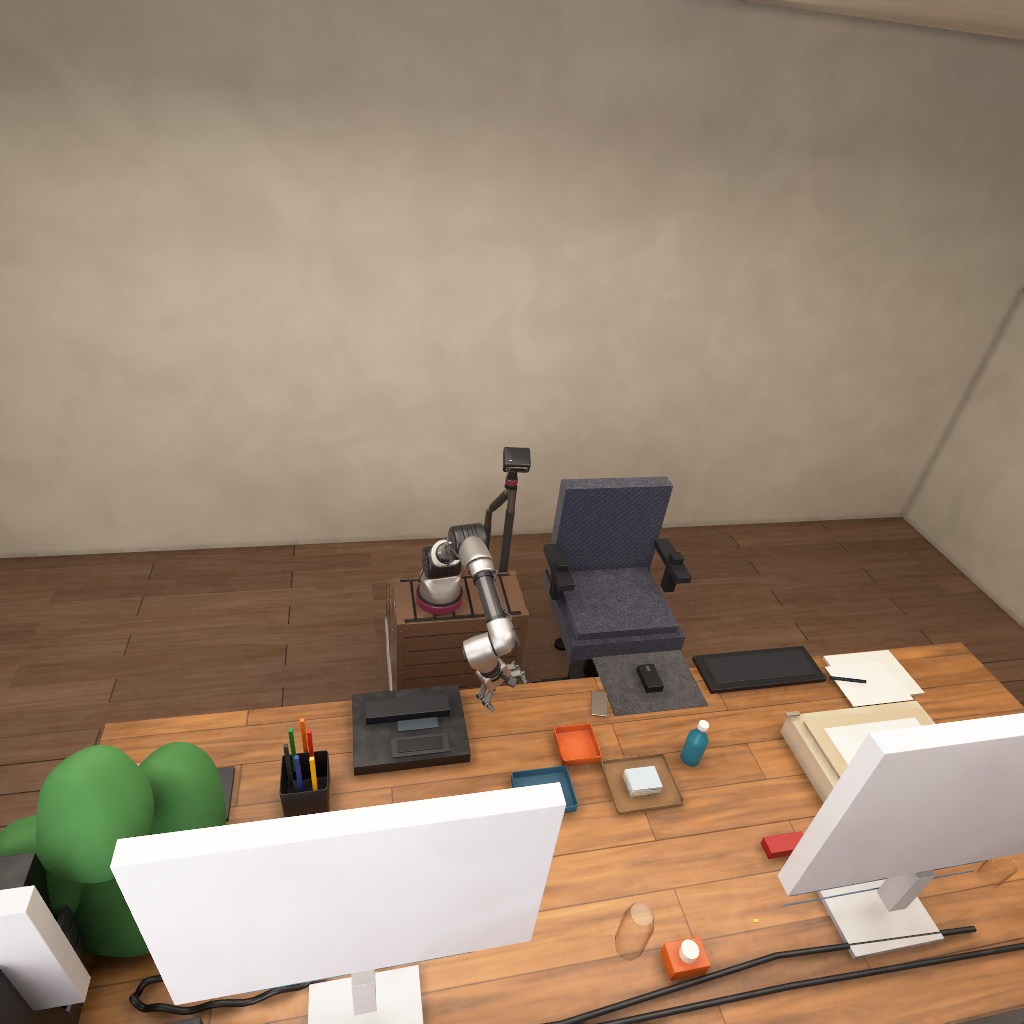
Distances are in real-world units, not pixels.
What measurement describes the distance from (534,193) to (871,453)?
2.935m

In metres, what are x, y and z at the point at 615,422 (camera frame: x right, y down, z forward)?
(0.615, -0.531, 4.081)

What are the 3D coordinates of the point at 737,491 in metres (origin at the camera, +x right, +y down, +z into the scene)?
(1.510, -0.137, 4.603)

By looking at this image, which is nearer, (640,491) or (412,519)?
(640,491)

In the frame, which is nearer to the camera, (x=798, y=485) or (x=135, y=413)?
(x=135, y=413)

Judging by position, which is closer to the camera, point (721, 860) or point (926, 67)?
point (721, 860)

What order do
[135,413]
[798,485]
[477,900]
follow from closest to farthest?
1. [477,900]
2. [135,413]
3. [798,485]

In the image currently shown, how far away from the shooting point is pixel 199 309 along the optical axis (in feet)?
10.615

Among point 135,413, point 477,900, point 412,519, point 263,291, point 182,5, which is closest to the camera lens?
point 477,900

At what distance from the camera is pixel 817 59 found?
313.4 cm

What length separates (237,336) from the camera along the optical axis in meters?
3.344

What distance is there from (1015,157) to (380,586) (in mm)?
4099

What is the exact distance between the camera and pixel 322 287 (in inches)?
129.48

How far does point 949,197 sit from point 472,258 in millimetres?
2582

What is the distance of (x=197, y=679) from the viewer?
10.716 ft

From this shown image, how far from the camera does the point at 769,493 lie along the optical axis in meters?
4.673

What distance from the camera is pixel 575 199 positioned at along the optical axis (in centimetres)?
328.4

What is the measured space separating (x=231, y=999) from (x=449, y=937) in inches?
24.08

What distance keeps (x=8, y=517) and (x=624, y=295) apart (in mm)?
3478

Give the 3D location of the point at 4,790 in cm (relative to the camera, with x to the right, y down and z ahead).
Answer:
(-202.2, 110.9, 273.8)

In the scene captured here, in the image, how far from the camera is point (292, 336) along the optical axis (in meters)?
3.398

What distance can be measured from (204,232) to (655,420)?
257.0 cm

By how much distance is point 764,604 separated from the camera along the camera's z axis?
4.120m
